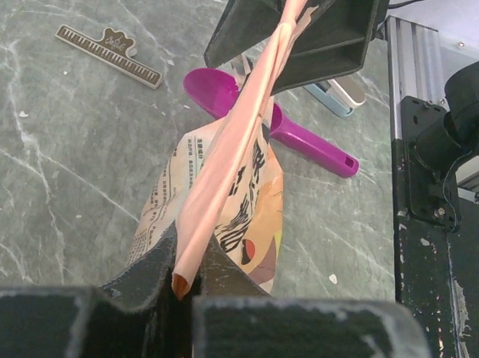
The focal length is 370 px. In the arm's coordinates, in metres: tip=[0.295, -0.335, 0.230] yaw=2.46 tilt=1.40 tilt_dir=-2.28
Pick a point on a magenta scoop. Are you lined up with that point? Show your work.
Magenta scoop: at (210, 85)
Spot straight below the gripper: (193, 227)
Error right in the image ~ 0.035 m
Error up in the image ~ 0.243 m
Image right, in the arm's axes = (cos(yaw), sin(yaw)) = (cos(2.46), sin(2.46)) = (-0.777, 0.630)
Image up, in the arm's axes = (-sin(yaw), cos(yaw)) = (-0.630, -0.777)
Move = error right * image right + error up * image up = 0.035 * (-0.777, 0.630) + 0.243 * (-0.630, -0.777) = (-0.180, -0.167) m
New position = tip + move = (0.295, -0.335) + (-0.180, -0.167) = (0.115, -0.502) m
Length of the move = sqrt((-0.180)**2 + (-0.167)**2) = 0.246 m
Lined up (within 0.02 m)? 0.246 >= 0.02, so no
